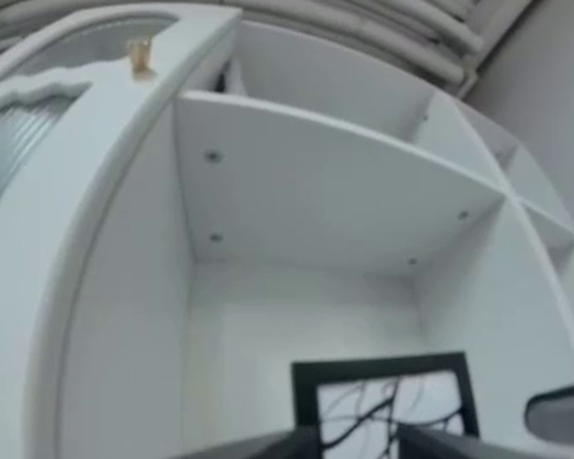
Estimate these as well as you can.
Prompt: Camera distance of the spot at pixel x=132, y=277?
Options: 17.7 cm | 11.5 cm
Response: 17.7 cm

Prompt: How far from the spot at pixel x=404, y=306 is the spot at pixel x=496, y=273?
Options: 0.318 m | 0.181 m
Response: 0.181 m

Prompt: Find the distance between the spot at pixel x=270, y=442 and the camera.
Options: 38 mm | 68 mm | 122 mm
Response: 68 mm

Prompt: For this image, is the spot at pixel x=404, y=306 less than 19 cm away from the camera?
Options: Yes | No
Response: No

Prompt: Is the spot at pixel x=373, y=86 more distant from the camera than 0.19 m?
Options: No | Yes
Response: Yes

